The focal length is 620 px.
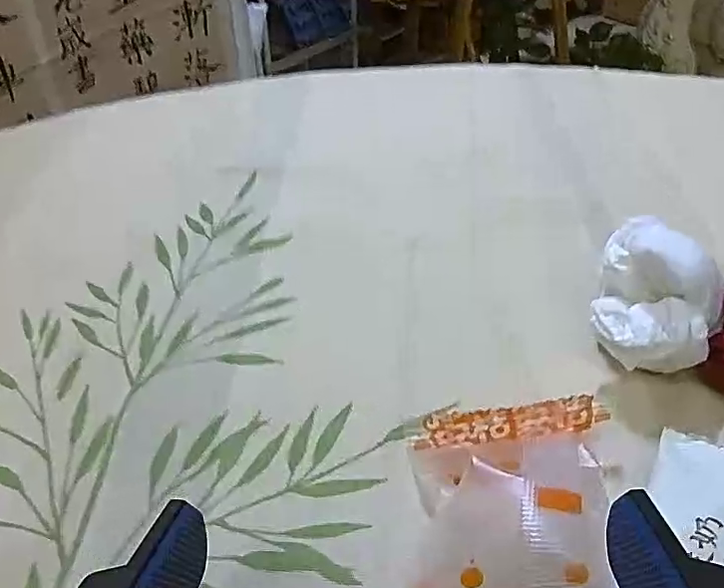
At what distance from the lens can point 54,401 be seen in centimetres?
17.8

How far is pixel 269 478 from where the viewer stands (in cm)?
15.3

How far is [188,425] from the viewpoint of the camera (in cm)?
16.8

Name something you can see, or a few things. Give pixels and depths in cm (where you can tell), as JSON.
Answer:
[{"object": "clear orange-printed wrapper", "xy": [513, 557]}, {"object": "crumpled white tissue", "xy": [655, 293], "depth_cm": 15.5}, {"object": "tabletop", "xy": [397, 198], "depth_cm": 24.4}, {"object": "flat white packet", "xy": [707, 527], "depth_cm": 11.7}]

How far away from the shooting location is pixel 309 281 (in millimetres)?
210

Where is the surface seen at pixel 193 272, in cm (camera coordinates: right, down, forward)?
(-6.2, -0.8, 21.9)

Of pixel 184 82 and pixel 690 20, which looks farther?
pixel 690 20

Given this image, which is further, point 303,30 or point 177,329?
point 303,30

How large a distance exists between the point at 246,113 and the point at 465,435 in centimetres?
23.5

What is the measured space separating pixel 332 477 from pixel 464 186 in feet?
0.463

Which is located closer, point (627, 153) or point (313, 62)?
point (627, 153)

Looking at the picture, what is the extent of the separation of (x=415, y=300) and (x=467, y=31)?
104.4 centimetres

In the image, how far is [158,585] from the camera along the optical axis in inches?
3.48

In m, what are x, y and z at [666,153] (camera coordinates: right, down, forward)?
(0.144, -0.070, 0.262)

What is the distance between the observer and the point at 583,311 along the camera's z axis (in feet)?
0.622

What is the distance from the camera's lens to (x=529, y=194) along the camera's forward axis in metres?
0.240

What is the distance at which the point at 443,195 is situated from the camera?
0.798 ft

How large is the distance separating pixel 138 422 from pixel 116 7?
0.831 metres
